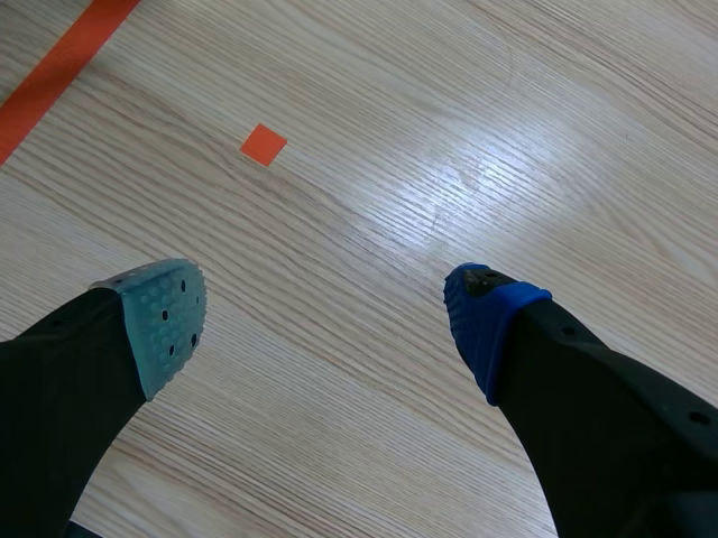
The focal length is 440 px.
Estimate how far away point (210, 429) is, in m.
0.22
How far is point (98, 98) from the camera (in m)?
0.24
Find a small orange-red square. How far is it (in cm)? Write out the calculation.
Location: (263, 146)
Edges: (253, 159), (272, 131)
Apparent span = √((272 - 253)² + (159 - 131)²) = 34 px
Actual span ≈ 2.0 cm
Distance from the camera = focal length × actual span / apparent span = 440 × 2.0 / 34 = 25.9 cm
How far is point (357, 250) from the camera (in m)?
0.25
